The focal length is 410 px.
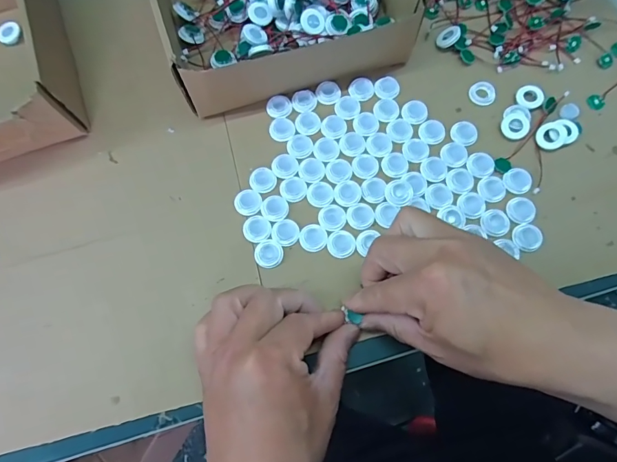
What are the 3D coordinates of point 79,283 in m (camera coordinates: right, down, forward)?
(-0.184, 0.042, 0.333)

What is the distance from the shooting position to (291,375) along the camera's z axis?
0.805 feet

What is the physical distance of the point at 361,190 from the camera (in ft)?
1.137

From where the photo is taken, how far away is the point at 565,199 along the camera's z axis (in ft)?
1.122

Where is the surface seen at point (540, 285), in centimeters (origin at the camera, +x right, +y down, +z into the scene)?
(14.0, 3.3, 24.8)

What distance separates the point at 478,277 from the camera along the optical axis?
237 mm

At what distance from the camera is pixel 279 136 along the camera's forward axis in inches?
14.37

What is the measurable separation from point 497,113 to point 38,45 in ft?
1.263

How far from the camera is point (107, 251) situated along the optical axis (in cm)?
34.2

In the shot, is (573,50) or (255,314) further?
(573,50)

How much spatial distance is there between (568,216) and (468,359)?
17.8cm

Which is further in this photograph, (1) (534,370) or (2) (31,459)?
(2) (31,459)

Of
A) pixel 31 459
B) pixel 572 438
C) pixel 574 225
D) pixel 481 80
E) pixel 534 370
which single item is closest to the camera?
pixel 534 370

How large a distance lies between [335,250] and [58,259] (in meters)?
0.227

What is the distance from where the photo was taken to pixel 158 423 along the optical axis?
0.302 m

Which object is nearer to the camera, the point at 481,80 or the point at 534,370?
the point at 534,370

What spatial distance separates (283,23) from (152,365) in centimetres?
31.8

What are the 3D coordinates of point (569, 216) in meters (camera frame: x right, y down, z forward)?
(0.216, -0.012, 0.338)

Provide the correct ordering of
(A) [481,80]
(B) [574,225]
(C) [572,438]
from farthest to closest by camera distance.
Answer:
(A) [481,80]
(B) [574,225]
(C) [572,438]

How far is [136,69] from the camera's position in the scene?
15.54 inches

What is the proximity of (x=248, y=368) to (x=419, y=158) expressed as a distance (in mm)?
225

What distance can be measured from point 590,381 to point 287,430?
0.552 ft

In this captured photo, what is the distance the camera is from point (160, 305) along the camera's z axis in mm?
329
